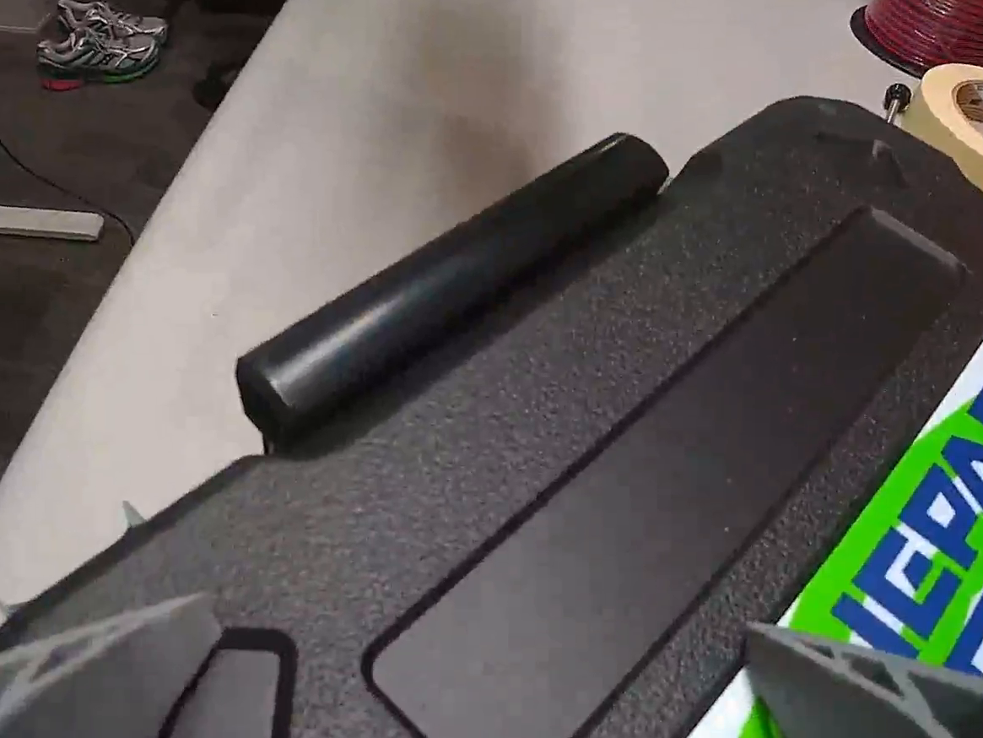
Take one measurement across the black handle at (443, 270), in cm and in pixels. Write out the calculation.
Actual size ≈ 1.6 cm
Opposite edges: (427, 244), (472, 315)
Size in the image = sqrt((472 - 427)^2 + (315 - 244)^2) = 84 px
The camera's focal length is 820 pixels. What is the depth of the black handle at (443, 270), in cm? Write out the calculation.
Depth = focal length * actual size / size in the image = 820 * 1.6 / 84 = 15.6 cm
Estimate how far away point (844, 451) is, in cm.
13.8
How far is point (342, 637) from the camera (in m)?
0.11
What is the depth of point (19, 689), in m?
0.08
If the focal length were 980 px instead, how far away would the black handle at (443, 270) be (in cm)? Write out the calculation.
Depth = focal length * actual size / size in the image = 980 * 1.6 / 84 = 18.7 cm
